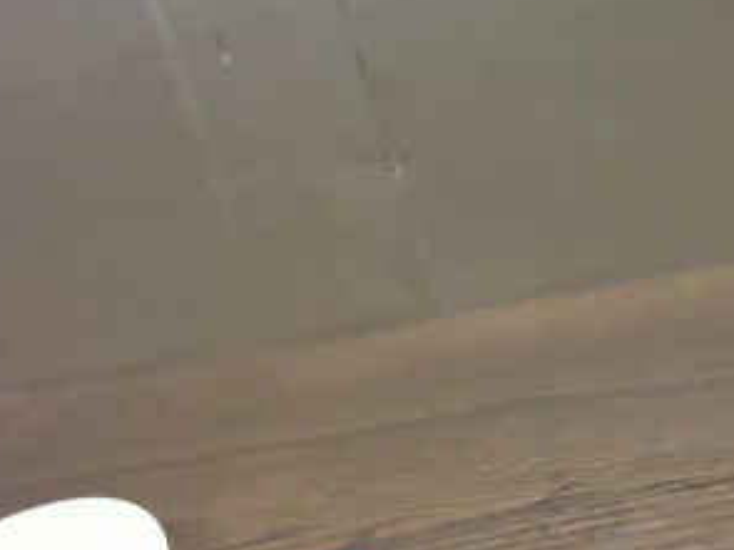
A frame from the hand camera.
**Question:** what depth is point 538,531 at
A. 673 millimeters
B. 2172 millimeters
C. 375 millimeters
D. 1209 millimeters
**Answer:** C.

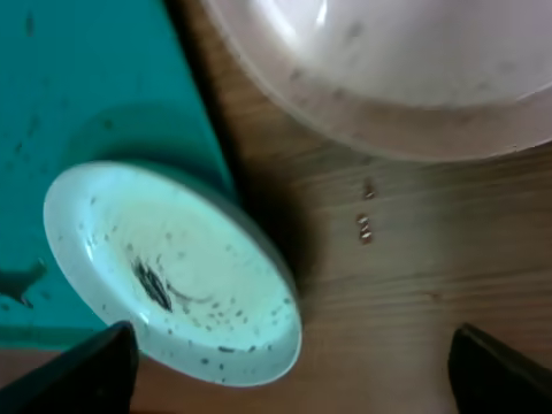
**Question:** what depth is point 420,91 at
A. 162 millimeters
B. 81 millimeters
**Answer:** A.

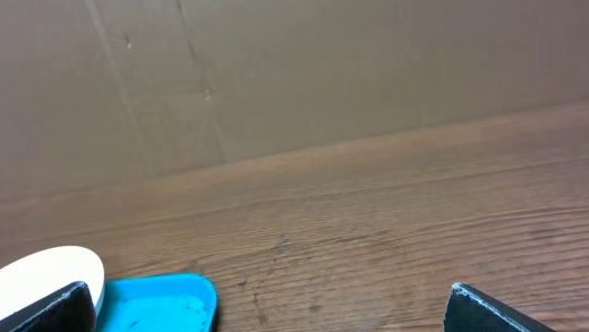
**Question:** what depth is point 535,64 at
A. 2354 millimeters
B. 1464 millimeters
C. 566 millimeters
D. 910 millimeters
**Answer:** C.

